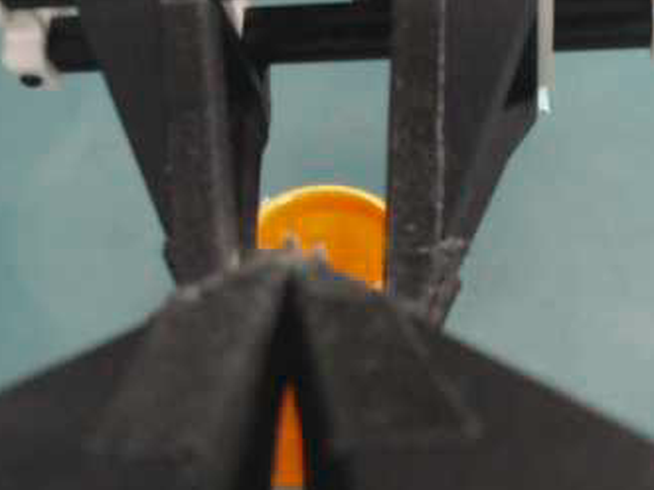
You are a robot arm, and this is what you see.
### Quick one: depth of the cup located at (x=323, y=222)? (in millimeters)
Roughly 417 millimeters from the viewpoint.

### What's the depth to pixel (x=441, y=425)? (in millimeters)
68 millimeters or so.

### Which one is farther, camera-wise: pixel (x=247, y=20) or pixel (x=228, y=334)?
Pixel (x=247, y=20), it's more distant.

### camera to pixel (x=413, y=70) distance pls
(in millimeters)
It's roughly 186 millimeters from the lens.

### What depth does the camera see pixel (x=572, y=186) at? (in millimeters)
525 millimeters, roughly.

### Quick one: depth of pixel (x=206, y=123)? (in millimeters)
Roughly 190 millimeters from the viewpoint.

### How much distance separates the camera from pixel (x=370, y=364)? (in millimeters)
I'd say 79 millimeters.

